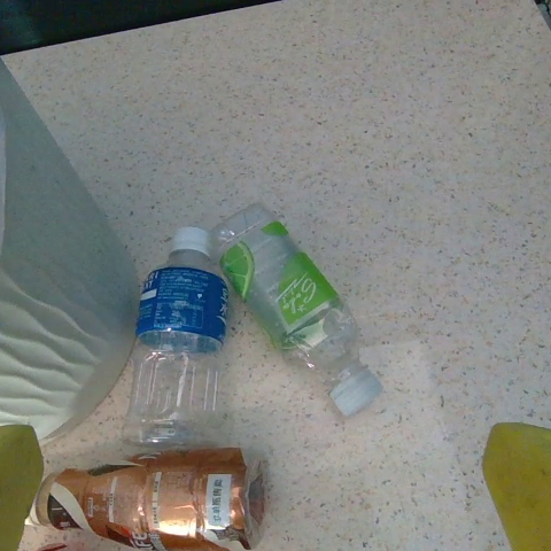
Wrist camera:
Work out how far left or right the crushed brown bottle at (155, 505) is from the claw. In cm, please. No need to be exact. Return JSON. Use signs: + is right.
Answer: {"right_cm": -6}
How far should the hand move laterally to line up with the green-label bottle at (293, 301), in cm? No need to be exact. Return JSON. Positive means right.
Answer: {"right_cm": 2}
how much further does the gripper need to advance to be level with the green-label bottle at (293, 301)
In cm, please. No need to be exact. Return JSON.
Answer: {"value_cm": 19}
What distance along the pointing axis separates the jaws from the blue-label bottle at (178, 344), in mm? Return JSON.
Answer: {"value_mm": 179}
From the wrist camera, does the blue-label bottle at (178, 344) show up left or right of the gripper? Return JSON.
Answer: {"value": "left"}
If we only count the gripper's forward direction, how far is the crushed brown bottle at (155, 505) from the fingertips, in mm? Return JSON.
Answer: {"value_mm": 106}
